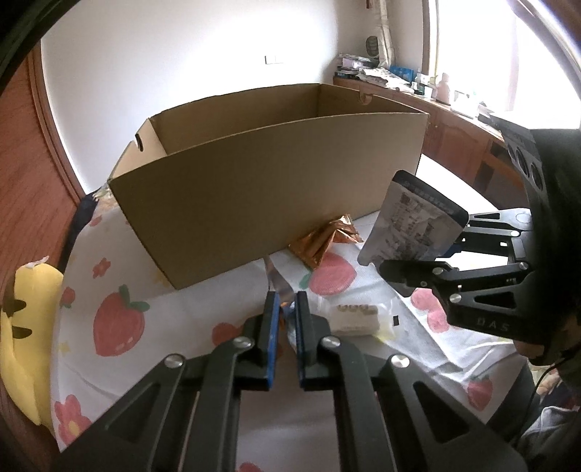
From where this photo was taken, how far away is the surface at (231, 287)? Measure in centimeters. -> 19.3 centimeters
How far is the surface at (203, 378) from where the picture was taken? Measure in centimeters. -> 6.0 centimeters
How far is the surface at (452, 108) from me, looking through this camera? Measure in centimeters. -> 91.5 centimeters
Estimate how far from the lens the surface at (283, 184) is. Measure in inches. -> 6.5 inches
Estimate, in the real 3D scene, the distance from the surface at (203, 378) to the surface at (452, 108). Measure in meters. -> 1.613 meters
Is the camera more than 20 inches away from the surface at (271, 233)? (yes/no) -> no
